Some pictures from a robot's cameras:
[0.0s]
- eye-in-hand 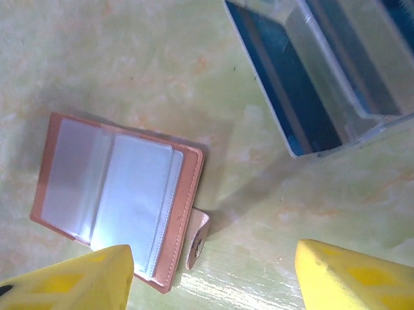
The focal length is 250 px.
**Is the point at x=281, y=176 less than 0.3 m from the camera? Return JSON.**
{"value": true}

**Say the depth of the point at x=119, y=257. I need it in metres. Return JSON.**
{"value_m": 0.083}

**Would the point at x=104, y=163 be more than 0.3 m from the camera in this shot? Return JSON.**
{"value": false}

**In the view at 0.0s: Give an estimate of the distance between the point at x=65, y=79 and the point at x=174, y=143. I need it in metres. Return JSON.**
{"value_m": 0.151}

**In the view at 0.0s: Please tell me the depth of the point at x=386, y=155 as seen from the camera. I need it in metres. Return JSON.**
{"value_m": 0.131}

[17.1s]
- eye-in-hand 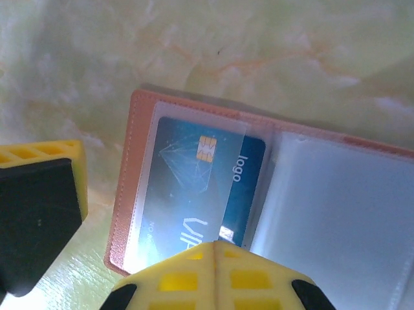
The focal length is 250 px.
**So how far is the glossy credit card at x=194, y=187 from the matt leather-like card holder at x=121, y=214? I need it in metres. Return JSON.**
{"value_m": 0.054}

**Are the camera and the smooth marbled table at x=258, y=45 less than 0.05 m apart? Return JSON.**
{"value": false}

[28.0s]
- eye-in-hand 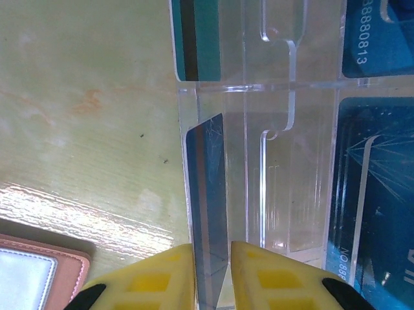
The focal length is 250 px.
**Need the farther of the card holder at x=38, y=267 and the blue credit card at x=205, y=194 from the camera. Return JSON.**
{"value": "card holder"}

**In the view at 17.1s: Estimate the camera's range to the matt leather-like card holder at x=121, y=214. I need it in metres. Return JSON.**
{"value_m": 0.146}

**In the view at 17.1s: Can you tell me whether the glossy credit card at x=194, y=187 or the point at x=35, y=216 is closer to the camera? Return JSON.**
{"value": "point at x=35, y=216"}

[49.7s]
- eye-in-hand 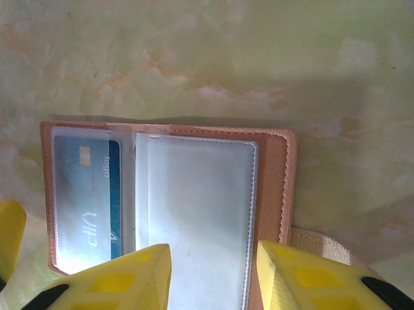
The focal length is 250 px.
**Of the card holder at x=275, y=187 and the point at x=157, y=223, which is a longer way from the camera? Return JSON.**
{"value": "point at x=157, y=223"}

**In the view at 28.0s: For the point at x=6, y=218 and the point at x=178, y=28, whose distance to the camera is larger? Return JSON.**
{"value": "point at x=6, y=218"}

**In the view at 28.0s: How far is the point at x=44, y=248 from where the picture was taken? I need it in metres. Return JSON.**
{"value_m": 0.125}

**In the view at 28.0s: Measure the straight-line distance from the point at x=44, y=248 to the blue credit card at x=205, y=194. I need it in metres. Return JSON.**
{"value_m": 0.094}

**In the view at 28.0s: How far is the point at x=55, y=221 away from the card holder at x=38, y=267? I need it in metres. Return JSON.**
{"value_m": 0.025}

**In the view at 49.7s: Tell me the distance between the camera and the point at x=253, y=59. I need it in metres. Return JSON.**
{"value_m": 0.108}

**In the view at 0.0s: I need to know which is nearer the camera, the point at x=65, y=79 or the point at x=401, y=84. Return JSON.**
{"value": "point at x=401, y=84"}

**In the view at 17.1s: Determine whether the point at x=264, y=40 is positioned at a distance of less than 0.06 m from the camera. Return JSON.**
{"value": false}

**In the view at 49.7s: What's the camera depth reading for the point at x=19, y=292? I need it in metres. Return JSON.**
{"value_m": 0.209}

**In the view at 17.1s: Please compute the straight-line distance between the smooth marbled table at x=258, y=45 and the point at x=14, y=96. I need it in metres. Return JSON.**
{"value_m": 0.172}

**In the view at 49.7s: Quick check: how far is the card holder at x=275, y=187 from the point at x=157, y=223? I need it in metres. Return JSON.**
{"value_m": 0.066}

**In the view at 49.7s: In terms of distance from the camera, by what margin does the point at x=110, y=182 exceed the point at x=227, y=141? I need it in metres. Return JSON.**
{"value_m": 0.025}

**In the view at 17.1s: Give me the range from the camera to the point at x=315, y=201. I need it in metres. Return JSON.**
{"value_m": 0.102}

